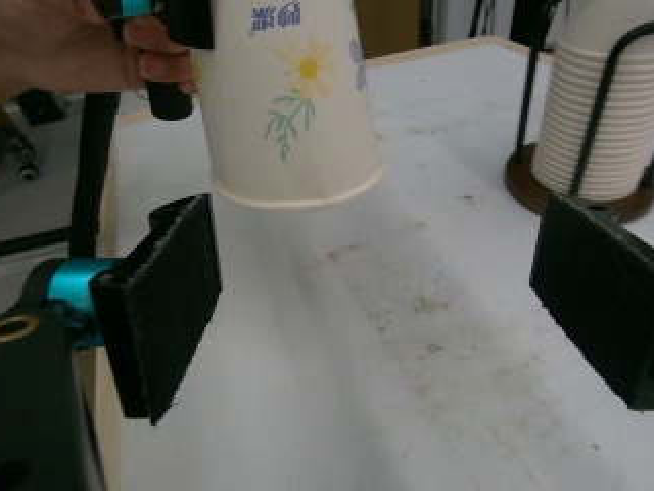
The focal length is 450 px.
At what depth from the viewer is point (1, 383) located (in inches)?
2.25

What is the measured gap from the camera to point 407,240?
30.6 cm

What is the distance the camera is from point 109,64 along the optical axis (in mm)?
228

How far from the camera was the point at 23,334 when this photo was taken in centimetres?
6.6

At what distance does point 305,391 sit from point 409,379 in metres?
0.053

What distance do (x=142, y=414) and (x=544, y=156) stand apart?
0.319 metres

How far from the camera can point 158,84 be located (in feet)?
0.743

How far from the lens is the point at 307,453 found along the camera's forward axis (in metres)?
0.201

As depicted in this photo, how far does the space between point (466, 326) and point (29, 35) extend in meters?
0.270

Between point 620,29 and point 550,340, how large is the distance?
17.4 centimetres

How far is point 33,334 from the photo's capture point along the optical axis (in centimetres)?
6.6

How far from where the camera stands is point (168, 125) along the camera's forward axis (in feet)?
1.620

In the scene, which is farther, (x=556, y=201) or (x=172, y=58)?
(x=172, y=58)

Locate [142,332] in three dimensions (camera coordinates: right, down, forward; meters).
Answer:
(-0.030, 0.014, 0.072)

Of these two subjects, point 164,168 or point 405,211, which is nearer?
point 405,211

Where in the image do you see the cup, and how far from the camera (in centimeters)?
(291, 101), 14.3 centimeters

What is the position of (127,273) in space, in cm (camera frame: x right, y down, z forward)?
(-3.2, 0.4, 7.3)

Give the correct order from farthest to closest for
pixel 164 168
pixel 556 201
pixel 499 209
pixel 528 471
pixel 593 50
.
pixel 164 168, pixel 499 209, pixel 593 50, pixel 528 471, pixel 556 201
